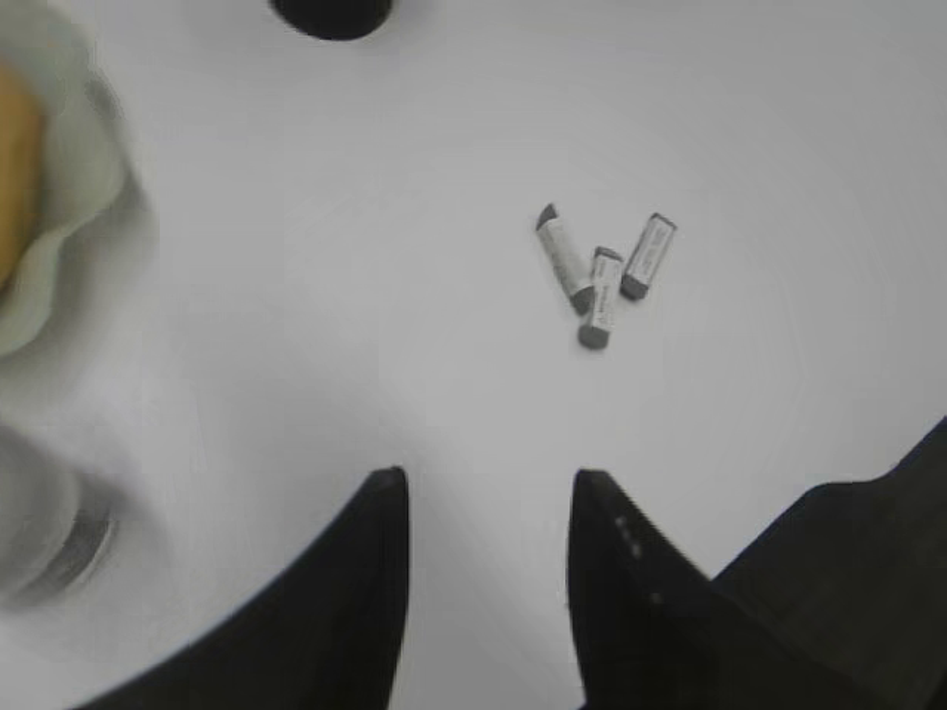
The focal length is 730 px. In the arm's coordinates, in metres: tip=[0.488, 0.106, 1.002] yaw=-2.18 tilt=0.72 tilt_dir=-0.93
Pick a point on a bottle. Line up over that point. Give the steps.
Bottle: at (56, 524)
Spot straight below the gripper: (344, 546)
Error right in the picture ≈ -0.096 m
Error up in the picture ≈ 0.004 m
Picture right, in the arm's axes = (cos(yaw), sin(yaw)) = (cos(-2.18), sin(-2.18)) = (-0.572, -0.820)
Picture up, in the arm's axes = (-sin(yaw), cos(yaw)) = (0.820, -0.572)
Move = error right · picture right + error up · picture up = -0.096 · (-0.572, -0.820) + 0.004 · (0.820, -0.572) = (0.058, 0.076) m
New position = tip + move = (0.488, 0.106) + (0.058, 0.076) = (0.546, 0.182) m
Length of the move = √(0.058² + 0.076²) = 0.096 m
Already lined up (within 0.02 m)? 0.096 ≥ 0.02, so no
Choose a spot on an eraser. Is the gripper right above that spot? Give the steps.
Eraser: at (659, 230)
Spot straight below the gripper: (344, 546)
Error right in the picture ≈ 0.178 m
Error up in the picture ≈ 0.185 m
Picture right, in the arm's axes = (cos(yaw), sin(yaw)) = (cos(-2.18), sin(-2.18)) = (-0.572, -0.820)
Picture up, in the arm's axes = (-sin(yaw), cos(yaw)) = (0.820, -0.572)
Move = error right · picture right + error up · picture up = 0.178 · (-0.572, -0.820) + 0.185 · (0.820, -0.572) = (0.050, -0.252) m
New position = tip + move = (0.488, 0.106) + (0.050, -0.252) = (0.538, -0.146) m
Length of the move = √(0.050² + (-0.252)²) = 0.257 m
Lined up (within 0.02 m)? 0.257 ≥ 0.02, so no
